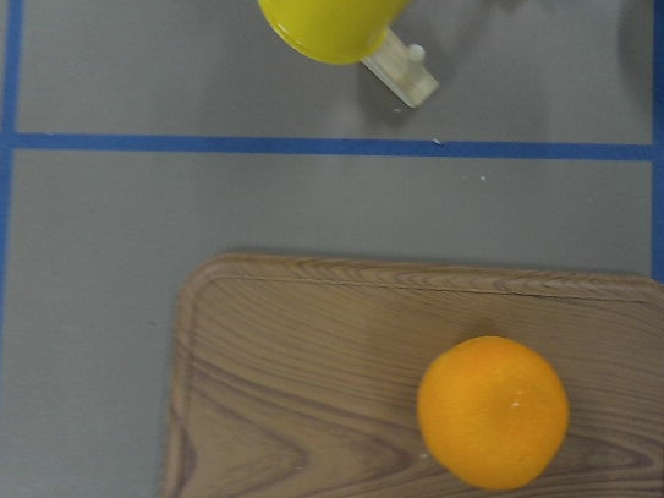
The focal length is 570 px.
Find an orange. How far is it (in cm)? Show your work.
Pixel: (492, 398)
Edges: (430, 364), (553, 457)
Size in pixels = √((553 − 430)² + (457 − 364)²) = 154 px
Actual size ≈ 7.4 cm
Depth = focal length × actual size ÷ size in pixels = 570 × 7.4 ÷ 154 = 27.4 cm
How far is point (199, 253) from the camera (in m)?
0.348
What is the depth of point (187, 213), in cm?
35.0
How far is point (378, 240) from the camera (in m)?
0.348
